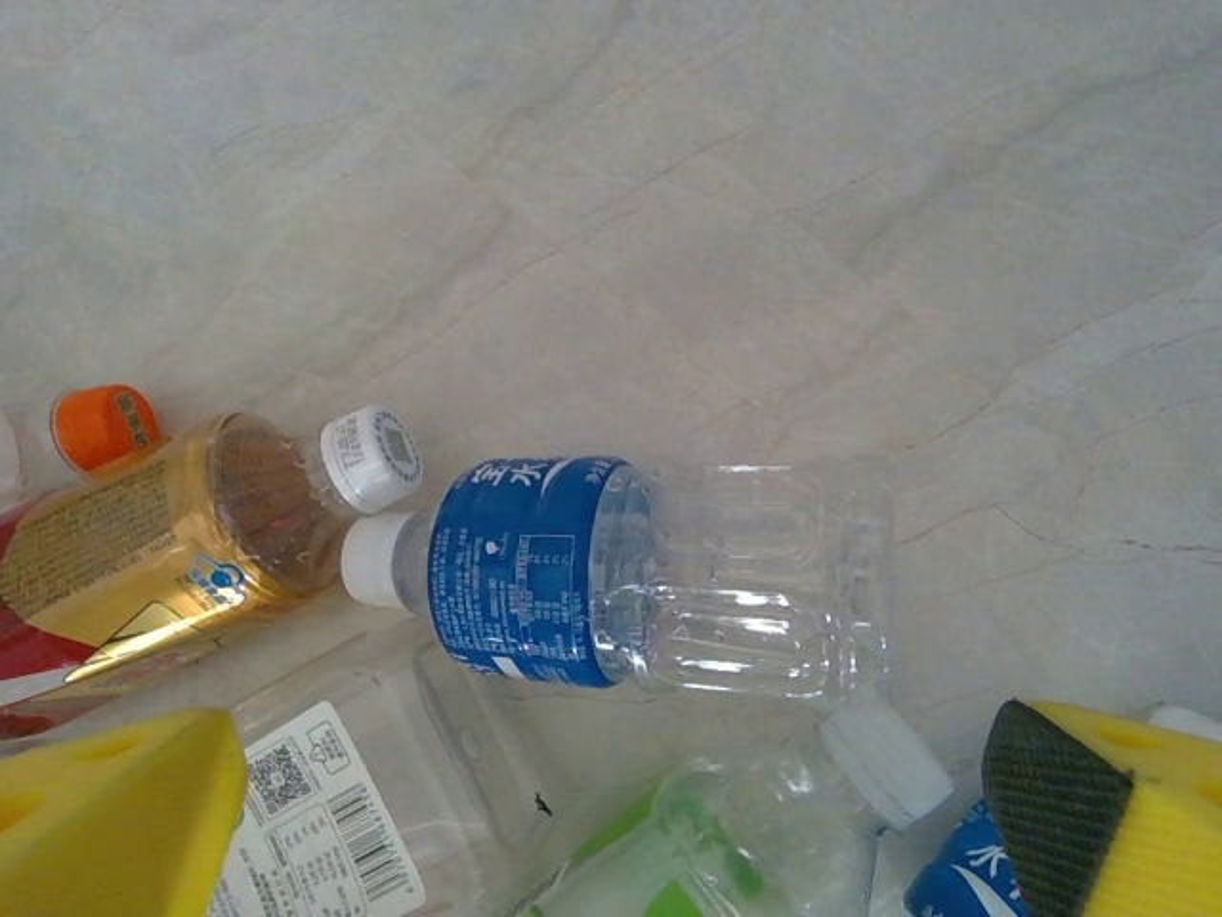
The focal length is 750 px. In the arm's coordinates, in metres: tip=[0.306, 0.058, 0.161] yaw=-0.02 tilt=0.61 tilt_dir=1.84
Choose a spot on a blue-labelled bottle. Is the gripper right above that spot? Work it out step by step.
Blue-labelled bottle: pixel (596, 572)
Where the gripper would land: (688, 651)
Offset right in the picture ≈ -0.022 m
Offset up in the picture ≈ 0.020 m
Picture right, in the arm's axes = (cos(yaw), sin(yaw)) = (cos(-0.02), sin(-0.02)) = (1.000, -0.020)
Picture up, in the arm's axes = (-sin(yaw), cos(yaw)) = (0.020, 1.000)
Move = offset right × picture right + offset up × picture up = -0.022 × (1.000, -0.020) + 0.020 × (0.020, 1.000) = (-0.022, 0.020) m
Goal = tip + move = (0.306, 0.058) + (-0.022, 0.020) = (0.284, 0.078) m
Distance to move = √((-0.022)² + 0.020²) = 0.030 m
Lined up (within 0.02 m)? 0.030 ≥ 0.02, so no
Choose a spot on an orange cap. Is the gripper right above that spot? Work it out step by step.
Orange cap: pixel (104, 425)
Where the gripper would land: (688, 651)
Offset right in the picture ≈ -0.204 m
Offset up in the picture ≈ 0.071 m
Picture right, in the arm's axes = (cos(yaw), sin(yaw)) = (cos(-0.02), sin(-0.02)) = (1.000, -0.020)
Picture up, in the arm's axes = (-sin(yaw), cos(yaw)) = (0.020, 1.000)
Move = offset right × picture right + offset up × picture up = -0.204 × (1.000, -0.020) + 0.071 × (0.020, 1.000) = (-0.203, 0.075) m
Goal = tip + move = (0.306, 0.058) + (-0.203, 0.075) = (0.103, 0.133) m
Distance to move = √((-0.203)² + 0.075²) = 0.216 m
Lined up (within 0.02 m)? 0.216 ≥ 0.02, so no
